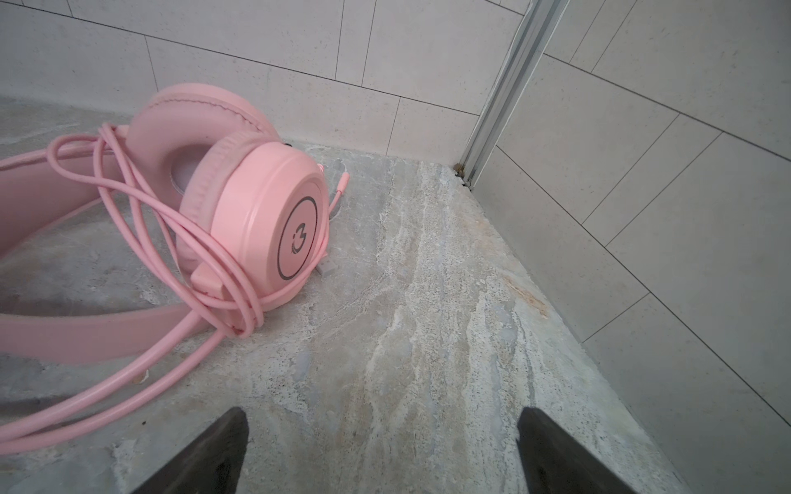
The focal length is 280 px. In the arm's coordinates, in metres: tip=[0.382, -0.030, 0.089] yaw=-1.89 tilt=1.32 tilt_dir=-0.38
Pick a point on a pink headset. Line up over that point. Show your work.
Pink headset: pixel (248, 217)
Where the gripper would land: (343, 487)
Gap right in the image ≈ -0.068 m
Gap up in the image ≈ 0.080 m
Image right, in the arm's axes = (cos(yaw), sin(yaw)) = (cos(-1.89), sin(-1.89)) = (-0.314, -0.949)
Image up, in the arm's axes = (-sin(yaw), cos(yaw)) = (0.949, -0.314)
Move = gap right × image right + gap up × image up = -0.068 × (-0.314, -0.949) + 0.080 × (0.949, -0.314) = (0.097, 0.039) m
Target = tip + move = (0.382, -0.030) + (0.097, 0.039) = (0.479, 0.009) m
Distance to move = √(0.097² + 0.039²) = 0.105 m
Lined up before moving (within 0.02 m)? 0.105 ≥ 0.02, so no
